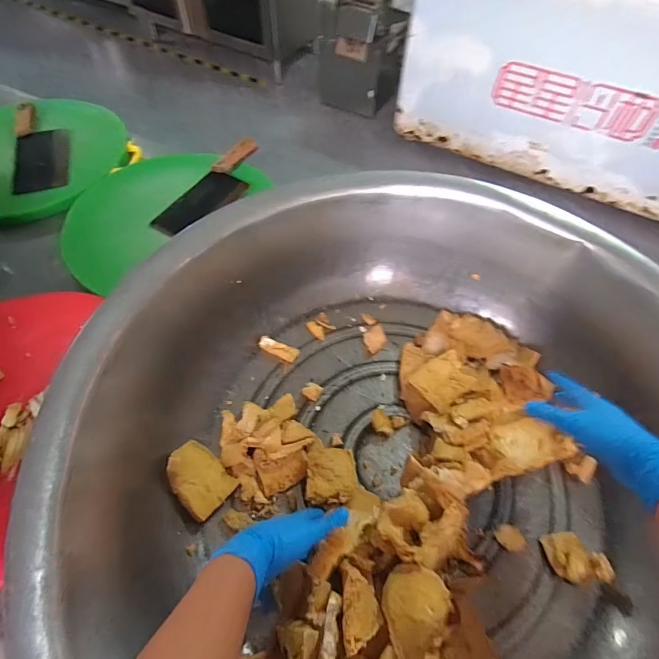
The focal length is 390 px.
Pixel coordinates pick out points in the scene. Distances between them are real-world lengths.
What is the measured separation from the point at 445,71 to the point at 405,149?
464 mm

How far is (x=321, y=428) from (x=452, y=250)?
1.160 feet

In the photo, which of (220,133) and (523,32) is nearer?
(523,32)

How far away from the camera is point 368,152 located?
2341 mm

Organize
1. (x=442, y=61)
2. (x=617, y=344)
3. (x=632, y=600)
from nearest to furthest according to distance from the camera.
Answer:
(x=632, y=600)
(x=617, y=344)
(x=442, y=61)

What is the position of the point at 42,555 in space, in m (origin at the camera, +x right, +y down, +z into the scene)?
(-0.236, 0.186, 0.317)

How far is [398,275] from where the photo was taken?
2.166ft

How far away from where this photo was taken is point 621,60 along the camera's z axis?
5.154ft

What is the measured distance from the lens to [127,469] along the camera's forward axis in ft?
1.38

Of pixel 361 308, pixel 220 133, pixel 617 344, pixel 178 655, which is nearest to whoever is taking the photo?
pixel 178 655

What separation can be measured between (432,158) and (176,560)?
2.44 m

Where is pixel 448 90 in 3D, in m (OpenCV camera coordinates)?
(0.624, -1.253, 2.028)

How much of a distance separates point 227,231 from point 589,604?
2.079 ft

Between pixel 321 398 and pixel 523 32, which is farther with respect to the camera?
pixel 523 32

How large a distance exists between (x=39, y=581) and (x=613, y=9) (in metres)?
2.23

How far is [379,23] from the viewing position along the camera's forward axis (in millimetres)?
2138

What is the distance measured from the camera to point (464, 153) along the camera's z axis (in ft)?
7.33

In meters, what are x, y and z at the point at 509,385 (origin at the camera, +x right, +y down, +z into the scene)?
(0.270, 0.084, 0.577)

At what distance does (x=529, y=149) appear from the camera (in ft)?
6.72

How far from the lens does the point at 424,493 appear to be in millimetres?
458

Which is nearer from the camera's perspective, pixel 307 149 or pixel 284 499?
pixel 284 499

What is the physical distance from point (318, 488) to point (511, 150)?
223.0 centimetres

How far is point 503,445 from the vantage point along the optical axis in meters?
0.53
